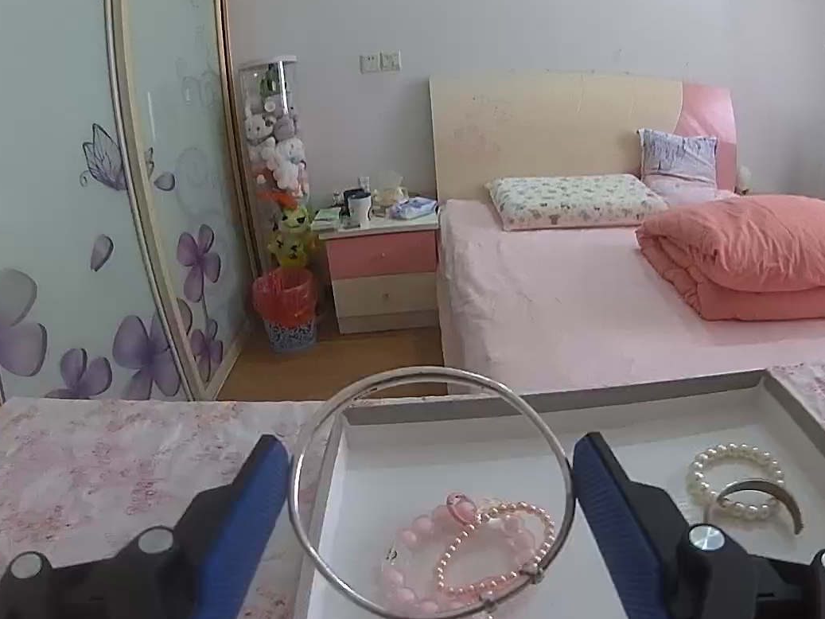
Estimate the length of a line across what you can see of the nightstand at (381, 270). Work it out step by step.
Real size ≈ 45.7 cm
Edge pixels: (377, 218), (387, 329)
Apparent size = √((387 − 377)² + (329 − 218)²) = 111 px
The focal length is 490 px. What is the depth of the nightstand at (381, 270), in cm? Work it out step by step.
Distance = focal length × real size / apparent size = 490 × 45.7 / 111 = 201.7 cm
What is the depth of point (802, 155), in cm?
204.1
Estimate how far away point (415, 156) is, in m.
2.055
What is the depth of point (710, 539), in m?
0.068
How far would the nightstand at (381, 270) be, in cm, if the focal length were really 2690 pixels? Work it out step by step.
Distance = focal length × real size / apparent size = 2690 × 45.7 / 111 = 1107.5 cm
